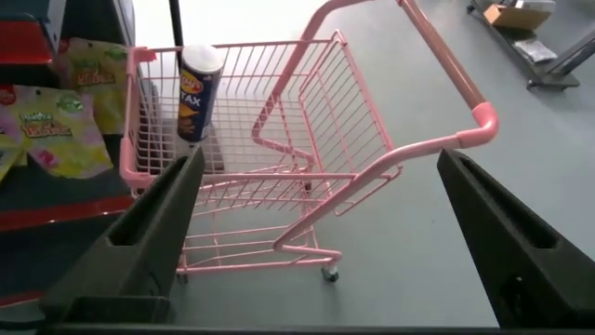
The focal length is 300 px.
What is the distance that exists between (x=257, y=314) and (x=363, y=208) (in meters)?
0.637

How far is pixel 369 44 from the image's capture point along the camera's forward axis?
2154mm

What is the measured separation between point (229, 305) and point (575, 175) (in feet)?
7.491

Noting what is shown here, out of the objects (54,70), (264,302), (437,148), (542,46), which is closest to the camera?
(437,148)

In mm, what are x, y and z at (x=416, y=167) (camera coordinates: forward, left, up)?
(1609, -626, 3)

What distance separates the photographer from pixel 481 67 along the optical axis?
2357 millimetres

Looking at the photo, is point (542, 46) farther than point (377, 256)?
Yes

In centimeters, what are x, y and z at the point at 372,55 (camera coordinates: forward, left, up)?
(210.4, -52.0, 77.4)

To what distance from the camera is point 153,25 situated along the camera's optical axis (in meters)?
1.708

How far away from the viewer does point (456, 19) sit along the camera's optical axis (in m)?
2.636

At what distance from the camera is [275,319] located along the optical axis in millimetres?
1084

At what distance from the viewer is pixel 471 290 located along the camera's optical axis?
4.339 feet

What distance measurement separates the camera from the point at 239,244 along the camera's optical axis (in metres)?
1.120

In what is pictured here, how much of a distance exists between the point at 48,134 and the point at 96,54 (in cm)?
18.2

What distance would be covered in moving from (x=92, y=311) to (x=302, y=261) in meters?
1.089

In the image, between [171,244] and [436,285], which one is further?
[436,285]

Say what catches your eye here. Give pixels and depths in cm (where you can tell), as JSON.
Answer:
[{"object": "cart", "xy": [482, 119]}, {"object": "blue can", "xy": [197, 93], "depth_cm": 55.1}]

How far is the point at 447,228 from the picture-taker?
146.4 centimetres
